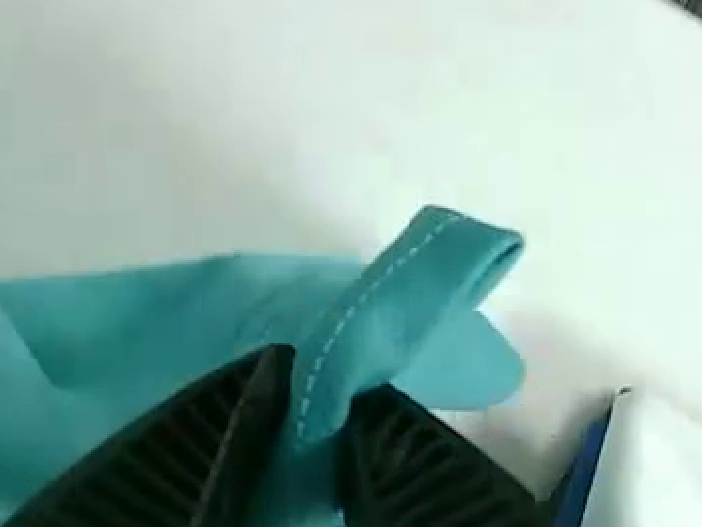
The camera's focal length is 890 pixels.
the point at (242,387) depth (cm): 12.5
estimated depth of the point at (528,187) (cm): 31.3
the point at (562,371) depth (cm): 30.1
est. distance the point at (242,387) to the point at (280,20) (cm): 21.0
